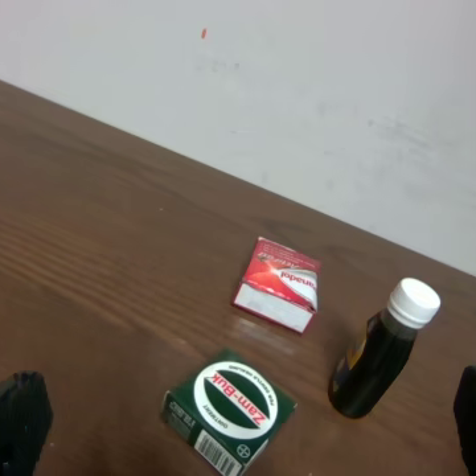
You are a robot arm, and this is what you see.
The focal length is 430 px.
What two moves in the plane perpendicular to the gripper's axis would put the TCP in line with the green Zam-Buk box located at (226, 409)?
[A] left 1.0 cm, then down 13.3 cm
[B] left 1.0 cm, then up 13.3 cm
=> A
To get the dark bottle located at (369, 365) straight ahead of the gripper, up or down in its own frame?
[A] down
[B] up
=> A
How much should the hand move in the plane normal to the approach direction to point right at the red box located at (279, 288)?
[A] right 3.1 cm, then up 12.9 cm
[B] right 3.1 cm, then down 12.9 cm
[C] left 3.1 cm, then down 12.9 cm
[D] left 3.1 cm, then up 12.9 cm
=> B
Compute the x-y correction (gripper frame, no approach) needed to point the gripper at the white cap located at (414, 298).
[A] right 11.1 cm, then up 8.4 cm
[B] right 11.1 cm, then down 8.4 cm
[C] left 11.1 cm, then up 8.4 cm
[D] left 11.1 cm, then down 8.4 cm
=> B
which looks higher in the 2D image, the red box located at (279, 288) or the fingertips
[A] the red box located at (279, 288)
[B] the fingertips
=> A
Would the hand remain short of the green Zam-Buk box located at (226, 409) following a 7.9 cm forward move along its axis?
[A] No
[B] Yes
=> B
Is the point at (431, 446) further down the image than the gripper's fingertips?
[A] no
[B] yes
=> B
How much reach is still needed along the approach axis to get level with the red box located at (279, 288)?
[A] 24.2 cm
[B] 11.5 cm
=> A
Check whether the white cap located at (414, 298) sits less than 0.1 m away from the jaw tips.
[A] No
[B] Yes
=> A
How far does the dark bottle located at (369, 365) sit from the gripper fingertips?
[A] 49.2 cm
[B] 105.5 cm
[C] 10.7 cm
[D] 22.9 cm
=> D
